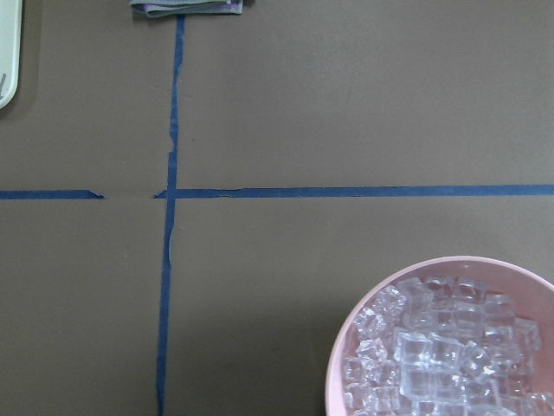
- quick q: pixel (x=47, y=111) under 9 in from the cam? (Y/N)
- N.
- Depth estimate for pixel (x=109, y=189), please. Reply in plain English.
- Roughly 17.0 in from the viewpoint.
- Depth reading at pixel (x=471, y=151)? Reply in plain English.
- It's 15.7 in away.
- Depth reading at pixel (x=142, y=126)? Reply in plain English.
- Roughly 17.2 in.
